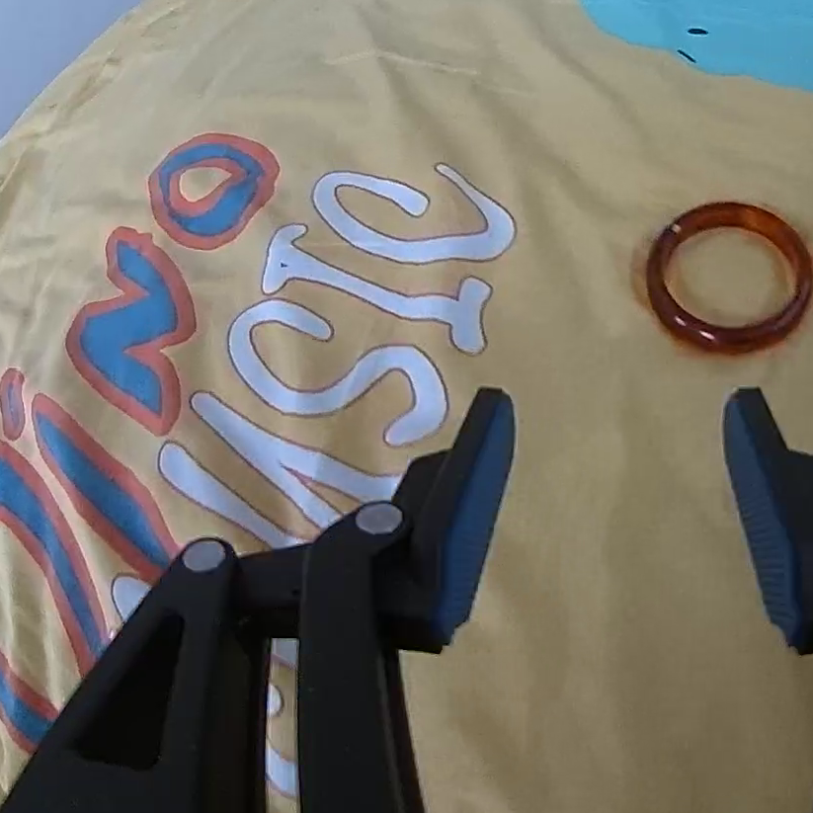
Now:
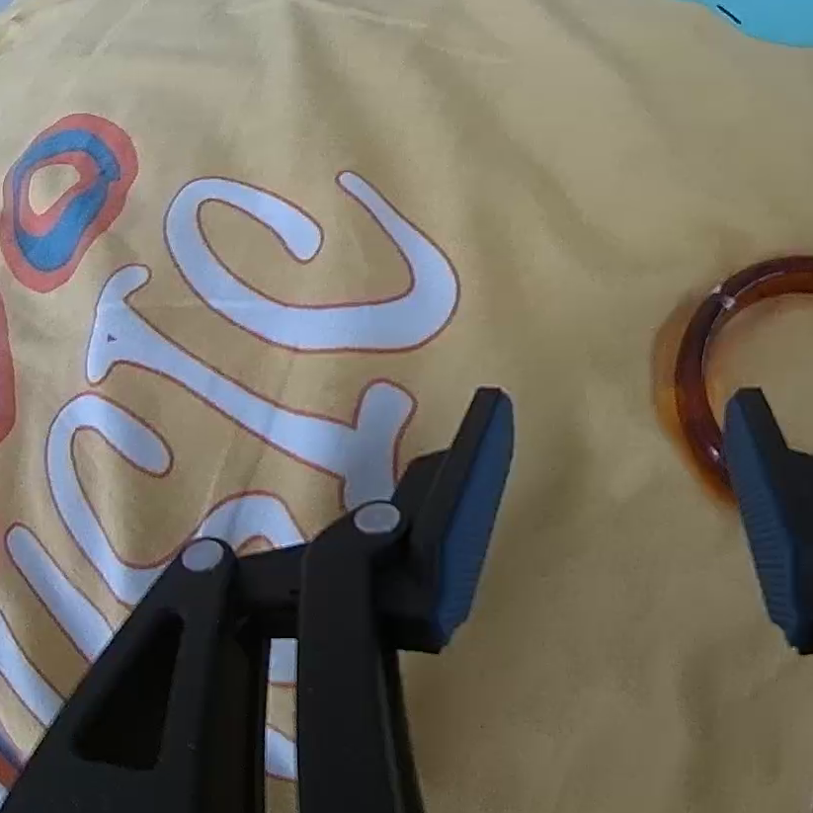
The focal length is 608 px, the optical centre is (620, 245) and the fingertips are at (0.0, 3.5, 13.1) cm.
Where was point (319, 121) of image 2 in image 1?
[417, 133]
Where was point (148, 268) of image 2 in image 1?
[305, 225]
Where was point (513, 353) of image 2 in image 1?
[549, 262]
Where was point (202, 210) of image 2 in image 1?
[338, 191]
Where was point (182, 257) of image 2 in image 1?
[329, 218]
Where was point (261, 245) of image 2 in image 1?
[384, 209]
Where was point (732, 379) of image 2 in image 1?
[681, 277]
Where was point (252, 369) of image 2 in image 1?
[387, 277]
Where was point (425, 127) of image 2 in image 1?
[484, 136]
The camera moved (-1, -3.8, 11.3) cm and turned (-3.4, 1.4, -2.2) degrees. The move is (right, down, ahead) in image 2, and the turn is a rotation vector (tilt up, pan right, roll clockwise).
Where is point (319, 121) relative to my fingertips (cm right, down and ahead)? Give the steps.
In image 1: (417, 133)
Lens distortion: too large to triangulate
Depth by eye ≈ 19.2 cm
Right of the camera ≈ -10.6 cm
Down from the camera ≈ -4.3 cm
From the fingertips = (right, down, depth) - fingertips = (-10.6, -4.3, 19.2) - (0.0, 3.5, 13.1) = (-10.6, -7.8, 6.1) cm
Is that point where the fingertips would close? no
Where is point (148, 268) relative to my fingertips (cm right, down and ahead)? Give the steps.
In image 1: (305, 225)
Lens distortion: too large to triangulate
Depth by eye ≈ 15.2 cm
Right of the camera ≈ -15.2 cm
Down from the camera ≈ 0.7 cm
From the fingertips = (right, down, depth) - fingertips = (-15.2, 0.7, 15.2) - (0.0, 3.5, 13.1) = (-15.2, -2.8, 2.1) cm
Is that point where the fingertips would close? no
